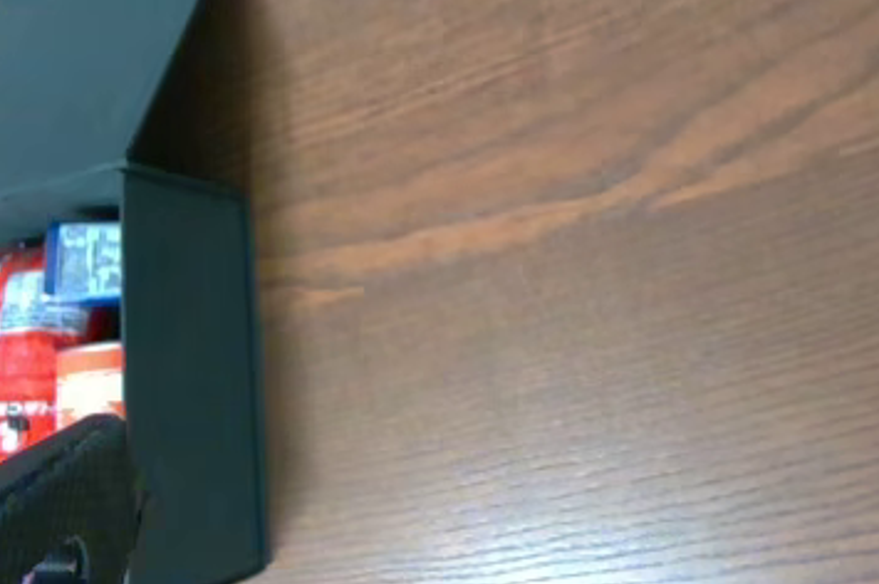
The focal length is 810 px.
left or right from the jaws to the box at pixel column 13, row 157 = left
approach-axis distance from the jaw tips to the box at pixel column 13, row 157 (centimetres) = 27.4
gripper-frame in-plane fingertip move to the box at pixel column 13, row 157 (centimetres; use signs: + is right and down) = -23.9, 7.6
